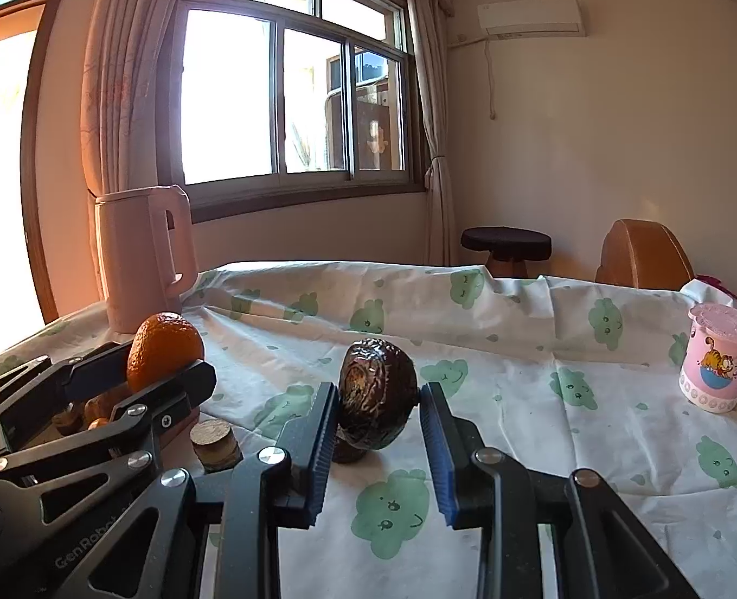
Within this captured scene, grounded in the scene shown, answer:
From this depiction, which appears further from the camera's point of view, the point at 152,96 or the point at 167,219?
the point at 152,96

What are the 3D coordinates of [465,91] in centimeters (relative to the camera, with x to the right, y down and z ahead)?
(73.9, -162.4, 214.7)

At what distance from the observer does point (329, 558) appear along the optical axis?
0.455ft

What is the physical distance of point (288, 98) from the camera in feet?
4.724

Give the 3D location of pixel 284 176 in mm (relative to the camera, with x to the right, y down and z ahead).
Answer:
(-404, -593, 1496)

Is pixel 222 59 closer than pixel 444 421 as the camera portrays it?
No

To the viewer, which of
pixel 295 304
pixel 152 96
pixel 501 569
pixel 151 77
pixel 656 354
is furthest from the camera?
pixel 152 96

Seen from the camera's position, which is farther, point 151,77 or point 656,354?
point 151,77

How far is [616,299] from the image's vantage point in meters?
0.316

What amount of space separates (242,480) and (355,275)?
0.380 metres

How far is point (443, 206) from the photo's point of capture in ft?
7.434

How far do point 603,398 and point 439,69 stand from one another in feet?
8.046

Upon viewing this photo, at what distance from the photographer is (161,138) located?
95.0cm

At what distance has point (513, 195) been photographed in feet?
7.216

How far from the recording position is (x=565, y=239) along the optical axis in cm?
204.6

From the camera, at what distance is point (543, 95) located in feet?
5.924

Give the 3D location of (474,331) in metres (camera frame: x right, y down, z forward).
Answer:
(0.116, 0.035, 0.353)

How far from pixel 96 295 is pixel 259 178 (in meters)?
0.866

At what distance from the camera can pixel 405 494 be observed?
7.11 inches

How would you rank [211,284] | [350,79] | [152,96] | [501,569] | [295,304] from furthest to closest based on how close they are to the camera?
[350,79] → [152,96] → [211,284] → [295,304] → [501,569]

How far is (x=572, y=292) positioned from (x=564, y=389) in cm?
14.1

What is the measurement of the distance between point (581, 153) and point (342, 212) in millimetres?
1693

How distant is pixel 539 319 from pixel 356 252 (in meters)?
1.610
